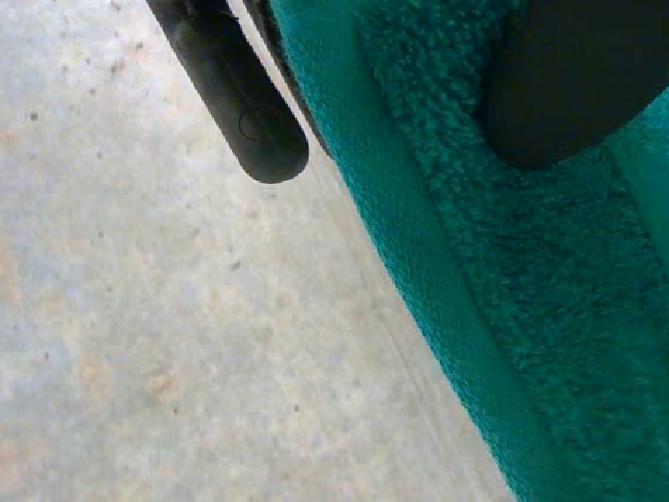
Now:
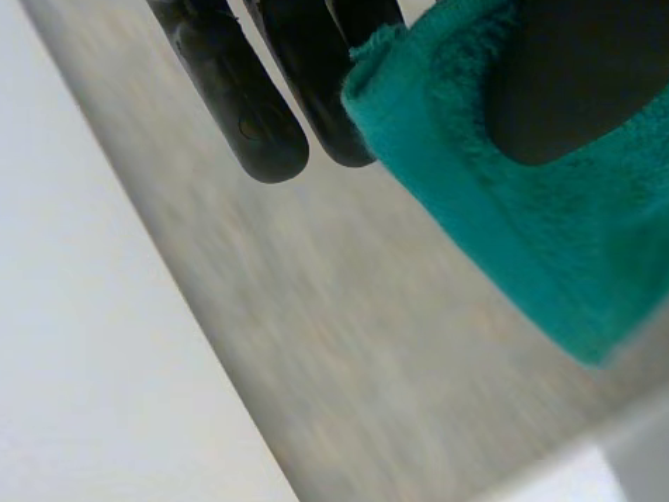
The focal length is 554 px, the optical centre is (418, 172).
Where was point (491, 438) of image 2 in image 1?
out of view
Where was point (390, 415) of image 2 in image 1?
out of view
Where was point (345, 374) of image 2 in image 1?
out of view
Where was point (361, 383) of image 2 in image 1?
out of view
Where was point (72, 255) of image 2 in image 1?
out of view
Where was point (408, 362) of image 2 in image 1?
out of view
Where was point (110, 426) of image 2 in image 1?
out of view
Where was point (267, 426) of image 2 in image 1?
out of view
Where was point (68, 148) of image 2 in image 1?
out of view
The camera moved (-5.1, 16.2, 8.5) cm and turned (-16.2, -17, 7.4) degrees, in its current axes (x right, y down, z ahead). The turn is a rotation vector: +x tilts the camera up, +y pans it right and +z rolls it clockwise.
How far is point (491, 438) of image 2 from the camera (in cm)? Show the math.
Match in image 1: out of view, so can't triangulate
Estimated depth ≈ 55.0 cm
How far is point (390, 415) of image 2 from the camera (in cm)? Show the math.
Match in image 1: out of view, so can't triangulate
Estimated depth ≈ 55.9 cm
